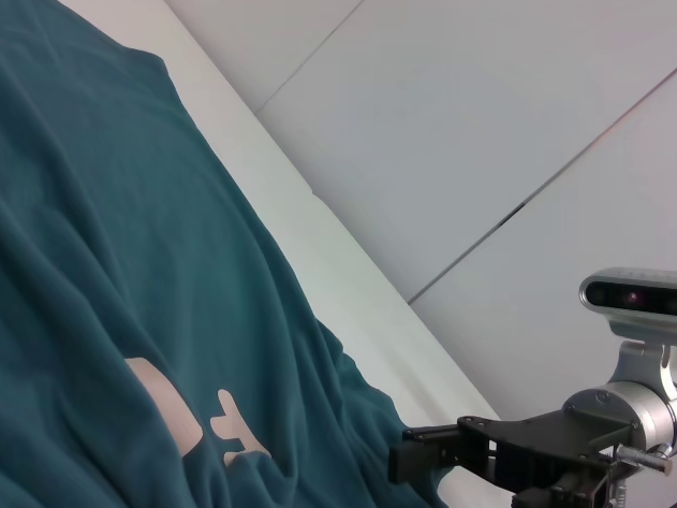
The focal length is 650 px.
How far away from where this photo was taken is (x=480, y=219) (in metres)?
0.872

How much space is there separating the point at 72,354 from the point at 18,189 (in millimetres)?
125

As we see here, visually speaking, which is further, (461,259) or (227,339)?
(461,259)

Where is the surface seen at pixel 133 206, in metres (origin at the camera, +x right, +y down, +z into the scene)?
(-0.130, -0.030, 0.416)

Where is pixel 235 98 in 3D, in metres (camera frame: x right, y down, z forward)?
(-0.150, -0.228, 0.957)

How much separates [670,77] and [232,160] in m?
0.534

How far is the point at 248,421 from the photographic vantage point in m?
0.337

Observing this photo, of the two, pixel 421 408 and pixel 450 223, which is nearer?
pixel 421 408

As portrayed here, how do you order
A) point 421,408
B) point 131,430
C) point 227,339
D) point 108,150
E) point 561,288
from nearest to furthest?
point 131,430, point 227,339, point 108,150, point 421,408, point 561,288

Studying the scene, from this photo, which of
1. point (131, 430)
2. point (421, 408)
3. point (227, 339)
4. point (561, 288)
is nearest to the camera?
point (131, 430)

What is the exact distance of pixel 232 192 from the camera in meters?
0.586

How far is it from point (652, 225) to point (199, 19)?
0.738 meters

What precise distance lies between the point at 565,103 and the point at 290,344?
1.935ft

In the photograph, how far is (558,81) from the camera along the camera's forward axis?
84.8 centimetres

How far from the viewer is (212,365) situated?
348 millimetres

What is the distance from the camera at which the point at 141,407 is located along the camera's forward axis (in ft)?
0.808

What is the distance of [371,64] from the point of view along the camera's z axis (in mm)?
946

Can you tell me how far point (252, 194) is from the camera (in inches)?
26.15

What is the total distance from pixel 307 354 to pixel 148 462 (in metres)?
0.209

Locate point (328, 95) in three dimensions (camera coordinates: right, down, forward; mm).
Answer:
(-14, -234, 966)

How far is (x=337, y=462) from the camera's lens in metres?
0.357

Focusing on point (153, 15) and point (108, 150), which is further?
point (153, 15)

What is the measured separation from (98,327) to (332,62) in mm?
779
